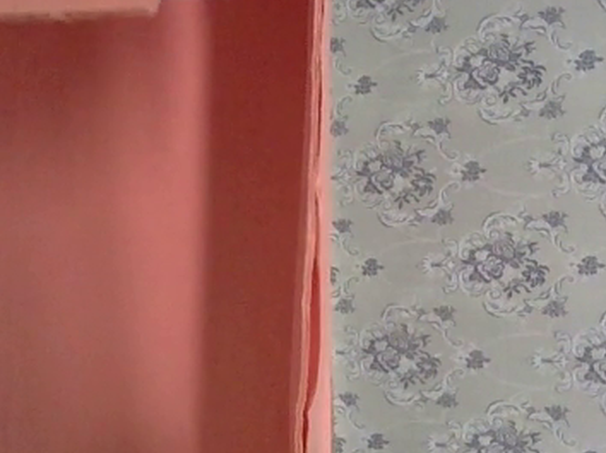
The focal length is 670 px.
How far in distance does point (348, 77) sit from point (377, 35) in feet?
0.103

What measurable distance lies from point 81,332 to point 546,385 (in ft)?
1.136

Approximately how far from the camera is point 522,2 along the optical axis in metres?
0.394

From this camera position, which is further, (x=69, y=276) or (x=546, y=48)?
(x=546, y=48)

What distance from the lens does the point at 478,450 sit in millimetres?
415

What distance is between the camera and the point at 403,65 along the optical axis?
420mm

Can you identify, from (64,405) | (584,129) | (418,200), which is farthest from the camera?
(418,200)

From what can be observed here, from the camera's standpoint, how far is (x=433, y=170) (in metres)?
0.417

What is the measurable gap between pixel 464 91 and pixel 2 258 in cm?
34.0

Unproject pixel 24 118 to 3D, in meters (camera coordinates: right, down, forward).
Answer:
(-0.048, -0.019, 0.115)

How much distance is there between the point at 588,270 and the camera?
0.389 m

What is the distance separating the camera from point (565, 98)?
38.9cm

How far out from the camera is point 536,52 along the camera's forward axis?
0.393 metres

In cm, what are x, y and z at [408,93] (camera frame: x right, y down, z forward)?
(6.5, -8.2, 42.0)

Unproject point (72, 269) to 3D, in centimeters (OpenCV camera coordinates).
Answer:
(-4.1, 0.8, 11.8)

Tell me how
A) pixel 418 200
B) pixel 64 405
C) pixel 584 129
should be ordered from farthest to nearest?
pixel 418 200
pixel 584 129
pixel 64 405

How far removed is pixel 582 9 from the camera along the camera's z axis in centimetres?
38.3

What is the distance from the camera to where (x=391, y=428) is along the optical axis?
0.433m

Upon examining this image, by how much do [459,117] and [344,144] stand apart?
7.3 centimetres

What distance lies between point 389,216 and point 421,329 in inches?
2.94

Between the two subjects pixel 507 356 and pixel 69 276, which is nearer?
pixel 69 276

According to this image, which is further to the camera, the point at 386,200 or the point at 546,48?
the point at 386,200

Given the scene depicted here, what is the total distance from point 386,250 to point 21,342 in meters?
0.330
